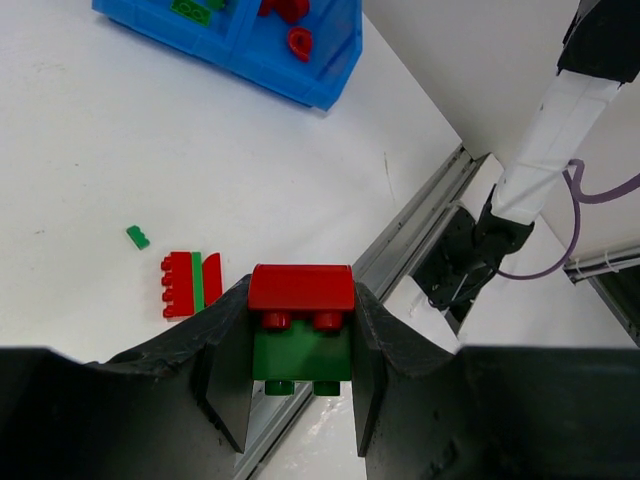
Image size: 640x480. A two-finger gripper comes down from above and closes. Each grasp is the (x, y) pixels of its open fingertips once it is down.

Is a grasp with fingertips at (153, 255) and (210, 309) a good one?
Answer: Yes

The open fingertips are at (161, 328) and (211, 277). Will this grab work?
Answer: No

